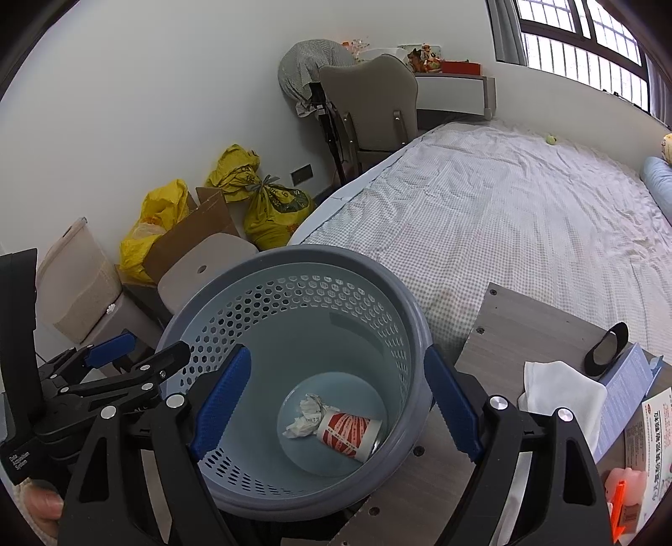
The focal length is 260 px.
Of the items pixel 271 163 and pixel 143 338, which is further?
pixel 271 163

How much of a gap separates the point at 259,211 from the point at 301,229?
2.412 feet

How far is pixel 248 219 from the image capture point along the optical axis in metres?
1.23

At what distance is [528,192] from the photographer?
1.596 ft

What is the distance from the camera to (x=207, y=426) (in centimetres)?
6.7

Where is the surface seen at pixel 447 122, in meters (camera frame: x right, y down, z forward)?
(0.571, -0.849, 1.045)

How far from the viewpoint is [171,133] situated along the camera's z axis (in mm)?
797

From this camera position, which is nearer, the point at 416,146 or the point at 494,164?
the point at 494,164

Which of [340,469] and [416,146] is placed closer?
[340,469]

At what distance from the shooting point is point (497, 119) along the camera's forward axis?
996 millimetres

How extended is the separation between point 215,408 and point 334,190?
173.4cm

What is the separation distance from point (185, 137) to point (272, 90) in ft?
1.83

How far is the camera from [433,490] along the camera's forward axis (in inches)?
4.88

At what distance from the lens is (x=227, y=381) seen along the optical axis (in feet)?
0.28

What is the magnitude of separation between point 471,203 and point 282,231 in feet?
2.90

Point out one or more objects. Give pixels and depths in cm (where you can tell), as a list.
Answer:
- blue box (626, 390)
- wooden table (524, 328): 18.7 cm
- paper (308, 415): 35.2 cm
- basket (378, 286): 23.6 cm
- black slipper (606, 350)
- pink toy (626, 482)

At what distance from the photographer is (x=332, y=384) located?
0.43m

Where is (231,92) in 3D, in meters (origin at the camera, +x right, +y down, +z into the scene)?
(-0.517, -0.948, 0.915)
